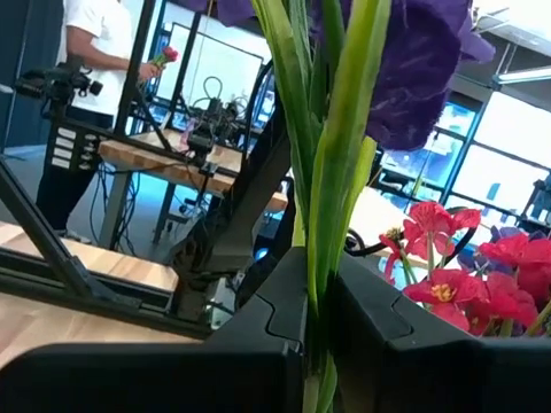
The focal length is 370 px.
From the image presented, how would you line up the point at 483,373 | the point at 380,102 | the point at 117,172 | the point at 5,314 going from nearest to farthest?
1. the point at 483,373
2. the point at 380,102
3. the point at 5,314
4. the point at 117,172

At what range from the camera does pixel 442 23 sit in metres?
0.084

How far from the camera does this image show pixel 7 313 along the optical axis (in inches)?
17.86

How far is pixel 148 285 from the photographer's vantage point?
22.36 inches

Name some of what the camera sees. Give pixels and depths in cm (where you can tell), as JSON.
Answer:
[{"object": "purple flower stem", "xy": [324, 172]}, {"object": "purple bloom", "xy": [410, 57], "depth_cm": 8.7}]

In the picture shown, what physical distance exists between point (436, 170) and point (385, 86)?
4.896 metres

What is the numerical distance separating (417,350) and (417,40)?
2.72 inches

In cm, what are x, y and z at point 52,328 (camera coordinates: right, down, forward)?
(-26.7, 14.6, 45.3)

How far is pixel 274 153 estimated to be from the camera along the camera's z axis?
41.8cm

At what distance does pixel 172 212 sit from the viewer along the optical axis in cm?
288.1

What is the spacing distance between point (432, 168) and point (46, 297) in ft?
15.377

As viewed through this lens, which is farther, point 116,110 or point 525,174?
point 525,174

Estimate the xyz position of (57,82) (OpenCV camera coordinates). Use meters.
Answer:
(-0.909, -0.521, 1.577)

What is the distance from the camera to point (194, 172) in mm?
1527

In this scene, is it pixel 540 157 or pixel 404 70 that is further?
pixel 540 157

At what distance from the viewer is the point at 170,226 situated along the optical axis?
2855 millimetres

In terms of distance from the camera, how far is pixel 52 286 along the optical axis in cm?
50.3

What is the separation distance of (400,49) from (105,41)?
1981 millimetres
